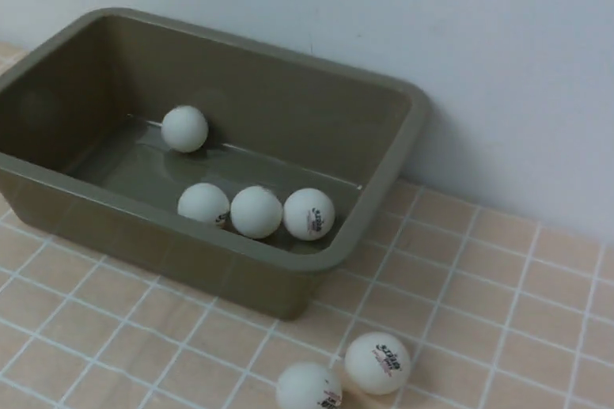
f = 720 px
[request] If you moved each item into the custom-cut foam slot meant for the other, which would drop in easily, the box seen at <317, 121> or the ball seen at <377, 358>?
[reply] the ball
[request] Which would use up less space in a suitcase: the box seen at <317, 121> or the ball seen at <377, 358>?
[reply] the ball
